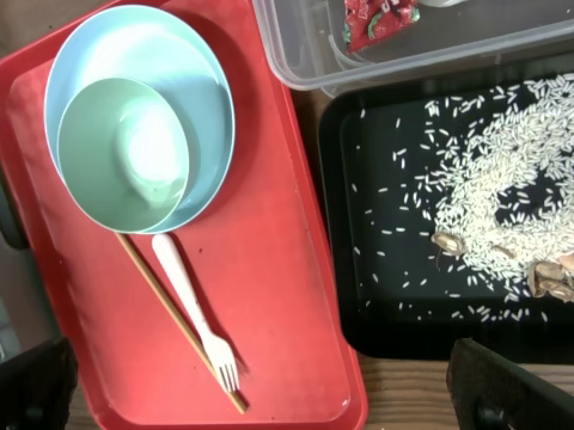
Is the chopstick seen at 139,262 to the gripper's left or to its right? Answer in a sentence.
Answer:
To reach the chopstick seen at 139,262, the hand has to go left.
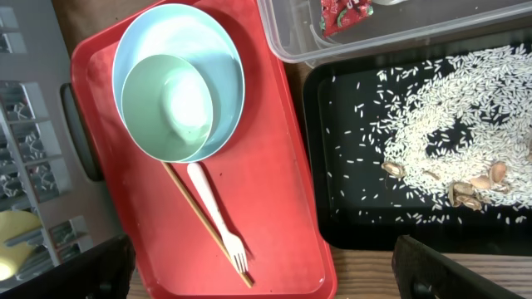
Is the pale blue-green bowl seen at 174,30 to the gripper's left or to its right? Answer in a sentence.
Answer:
To reach the pale blue-green bowl seen at 174,30, the hand has to go left.
